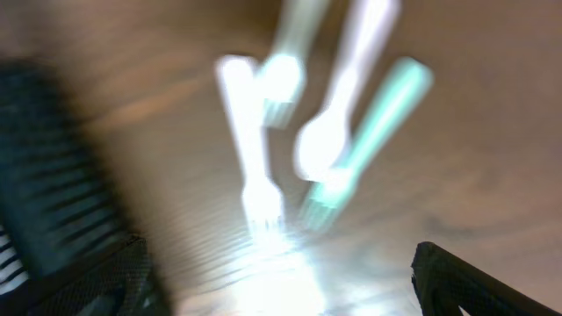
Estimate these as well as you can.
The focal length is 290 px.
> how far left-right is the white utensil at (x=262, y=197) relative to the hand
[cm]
About 1.5 cm to the left.
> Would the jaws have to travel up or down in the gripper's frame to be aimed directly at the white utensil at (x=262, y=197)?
The gripper should go down.
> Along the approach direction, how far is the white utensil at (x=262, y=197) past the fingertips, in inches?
It's 5.5 in.
